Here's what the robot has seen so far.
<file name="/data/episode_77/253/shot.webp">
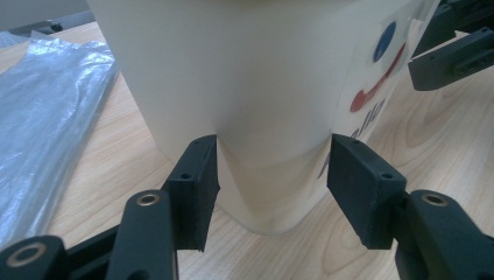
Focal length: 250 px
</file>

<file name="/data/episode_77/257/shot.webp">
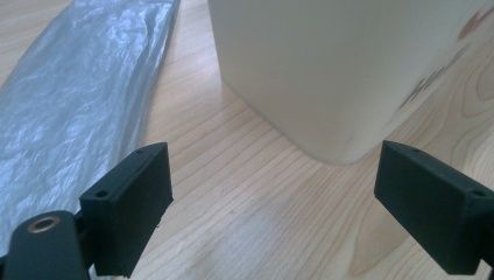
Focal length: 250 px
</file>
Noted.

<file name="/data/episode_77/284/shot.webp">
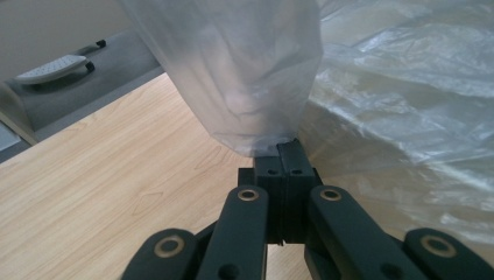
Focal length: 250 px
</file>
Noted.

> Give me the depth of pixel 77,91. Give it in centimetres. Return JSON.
{"result_cm": 150.8}
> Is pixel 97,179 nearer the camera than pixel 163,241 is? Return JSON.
{"result": false}
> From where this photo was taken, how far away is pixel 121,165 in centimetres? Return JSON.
{"result_cm": 27.1}
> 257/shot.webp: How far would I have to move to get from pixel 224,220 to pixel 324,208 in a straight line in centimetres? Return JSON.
{"result_cm": 5.8}
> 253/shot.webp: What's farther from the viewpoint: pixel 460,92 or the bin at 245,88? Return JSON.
{"result": "pixel 460,92"}
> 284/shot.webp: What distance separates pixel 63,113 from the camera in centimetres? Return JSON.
{"result_cm": 137.9}
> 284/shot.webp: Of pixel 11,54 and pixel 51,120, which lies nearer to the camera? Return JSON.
{"result": "pixel 11,54"}
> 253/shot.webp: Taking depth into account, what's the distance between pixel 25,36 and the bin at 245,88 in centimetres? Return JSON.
{"result_cm": 205.1}
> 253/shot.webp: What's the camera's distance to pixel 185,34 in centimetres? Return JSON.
{"result_cm": 7.3}
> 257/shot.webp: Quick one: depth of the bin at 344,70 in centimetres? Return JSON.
{"result_cm": 11.0}
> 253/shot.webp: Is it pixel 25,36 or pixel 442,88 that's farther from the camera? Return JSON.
{"result": "pixel 25,36"}
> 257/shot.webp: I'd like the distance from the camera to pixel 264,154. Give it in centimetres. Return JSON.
{"result_cm": 16.9}
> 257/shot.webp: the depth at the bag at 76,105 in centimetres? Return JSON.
{"result_cm": 17.3}
